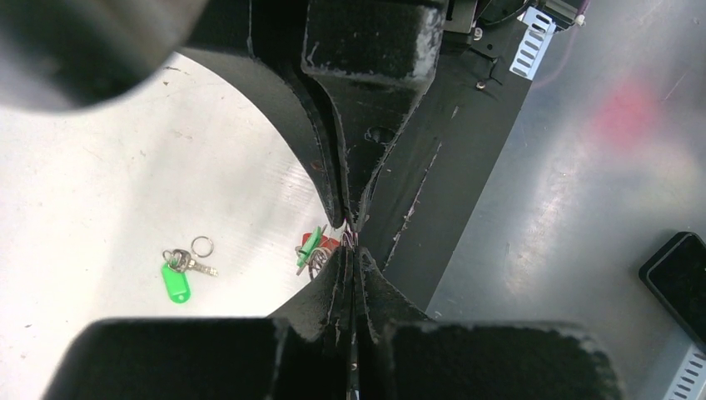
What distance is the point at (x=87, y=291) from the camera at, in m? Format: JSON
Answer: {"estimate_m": 0.395}
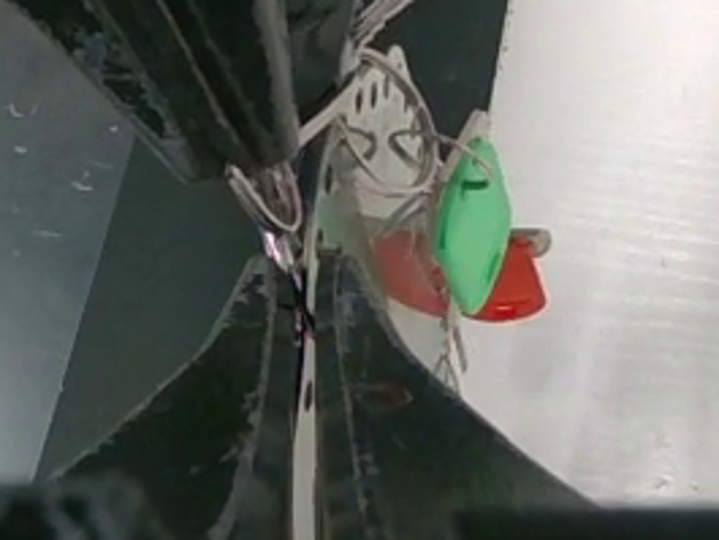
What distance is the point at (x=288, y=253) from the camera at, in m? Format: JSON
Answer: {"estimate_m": 0.143}
